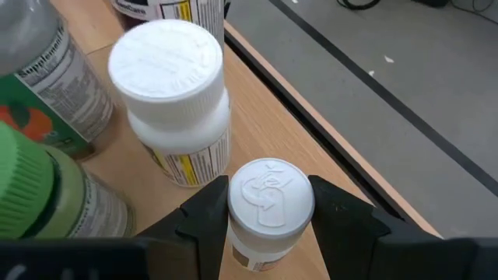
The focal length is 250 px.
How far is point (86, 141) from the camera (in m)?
0.160
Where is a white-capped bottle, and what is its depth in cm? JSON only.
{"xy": [166, 54], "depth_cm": 9.6}
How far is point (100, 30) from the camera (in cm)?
28.9
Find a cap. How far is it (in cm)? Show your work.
Location: (270, 190)
Endpoints: (229, 198), (313, 198)
Span in pixels = 313 - 229 = 84 px
True span: about 3.2 cm
Distance = focal length * true span / span in pixels = 250 * 3.2 / 84 = 9.5 cm
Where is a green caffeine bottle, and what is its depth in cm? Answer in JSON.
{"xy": [59, 203], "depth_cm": 8.9}
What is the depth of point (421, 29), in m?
1.531
